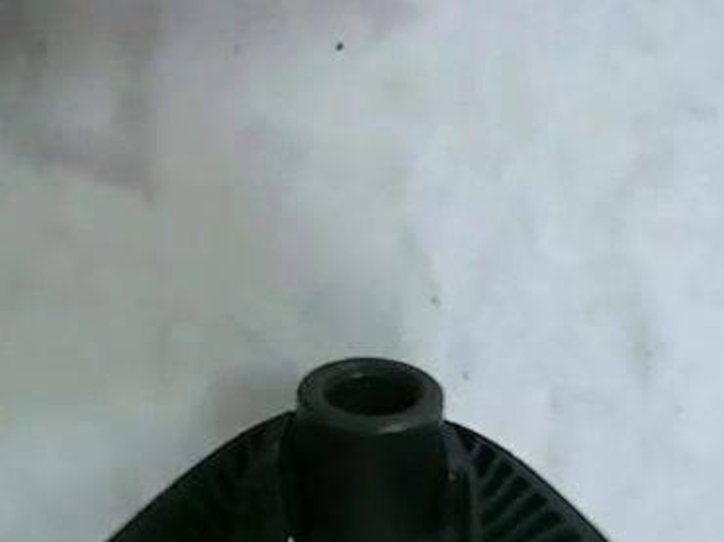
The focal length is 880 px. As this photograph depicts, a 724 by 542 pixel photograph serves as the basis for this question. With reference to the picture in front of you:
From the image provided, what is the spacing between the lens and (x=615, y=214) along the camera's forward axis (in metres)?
0.132

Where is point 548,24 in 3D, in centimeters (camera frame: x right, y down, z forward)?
(2.7, -3.5, 12.9)

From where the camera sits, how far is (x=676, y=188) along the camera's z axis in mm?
132

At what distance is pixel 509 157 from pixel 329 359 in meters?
0.041

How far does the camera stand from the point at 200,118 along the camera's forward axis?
133 mm

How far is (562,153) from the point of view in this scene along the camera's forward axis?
0.431 ft

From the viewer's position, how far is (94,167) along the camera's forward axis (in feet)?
0.443

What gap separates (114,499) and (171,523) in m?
0.038

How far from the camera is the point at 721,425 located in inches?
5.39

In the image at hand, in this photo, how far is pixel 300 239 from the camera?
13.5cm

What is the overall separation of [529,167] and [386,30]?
0.094 ft

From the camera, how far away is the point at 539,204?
0.435 feet

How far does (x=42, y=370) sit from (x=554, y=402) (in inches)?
3.15

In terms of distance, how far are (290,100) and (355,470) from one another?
0.055 metres

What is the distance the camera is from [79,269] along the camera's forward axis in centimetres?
13.6

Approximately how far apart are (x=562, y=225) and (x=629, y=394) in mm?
29

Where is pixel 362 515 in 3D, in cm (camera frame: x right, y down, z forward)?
(0.0, 3.3, 11.6)

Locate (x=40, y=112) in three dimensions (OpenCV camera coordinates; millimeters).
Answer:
(-47, -23, 135)
